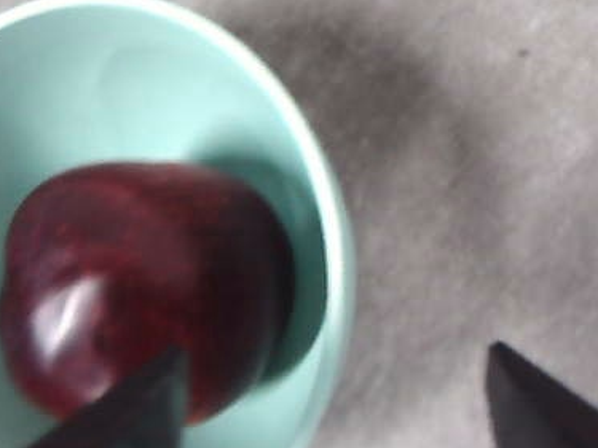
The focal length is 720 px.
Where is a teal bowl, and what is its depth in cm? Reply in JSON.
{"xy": [74, 78], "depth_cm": 16.6}
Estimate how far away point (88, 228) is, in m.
0.144
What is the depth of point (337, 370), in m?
0.129
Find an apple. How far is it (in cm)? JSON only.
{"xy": [134, 260], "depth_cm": 14.2}
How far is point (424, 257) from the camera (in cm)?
17.9
